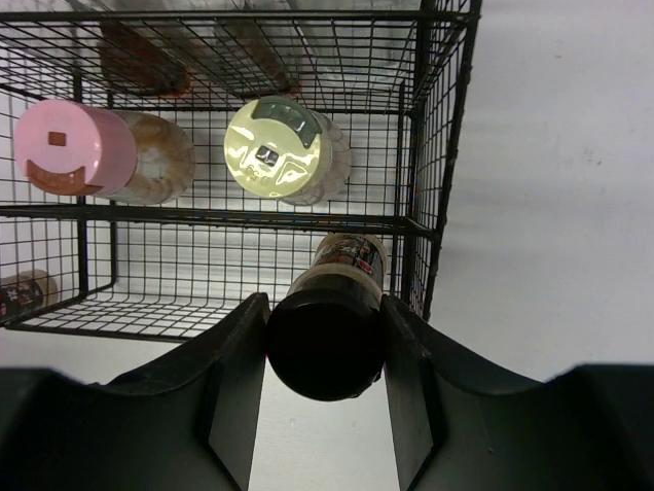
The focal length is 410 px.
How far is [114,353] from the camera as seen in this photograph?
1.195ft

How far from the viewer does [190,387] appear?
0.211ft

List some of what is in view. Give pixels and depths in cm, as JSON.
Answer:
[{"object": "pink cap", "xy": [71, 147], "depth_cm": 19.4}, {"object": "small black-capped jar", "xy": [327, 332], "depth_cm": 13.1}, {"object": "cream cap", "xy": [274, 147], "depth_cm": 18.6}]

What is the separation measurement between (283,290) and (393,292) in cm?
9.1

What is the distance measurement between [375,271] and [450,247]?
0.537 feet

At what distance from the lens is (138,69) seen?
0.836ft

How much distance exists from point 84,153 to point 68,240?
0.653ft

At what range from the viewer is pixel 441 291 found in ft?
1.076

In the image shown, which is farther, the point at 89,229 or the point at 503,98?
the point at 89,229

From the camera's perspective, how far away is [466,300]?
0.327 metres

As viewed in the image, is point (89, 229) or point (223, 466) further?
point (89, 229)

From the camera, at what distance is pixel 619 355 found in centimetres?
32.0

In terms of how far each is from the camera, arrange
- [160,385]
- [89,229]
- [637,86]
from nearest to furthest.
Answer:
[160,385] → [637,86] → [89,229]

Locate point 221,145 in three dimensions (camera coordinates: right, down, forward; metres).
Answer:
(-0.085, -0.080, 0.325)

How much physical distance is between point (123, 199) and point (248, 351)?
18.6cm

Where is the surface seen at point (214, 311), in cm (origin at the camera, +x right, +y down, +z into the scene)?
(-9.5, 5.6, 34.1)

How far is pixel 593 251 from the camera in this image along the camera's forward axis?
0.312 metres

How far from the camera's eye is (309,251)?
0.331 metres
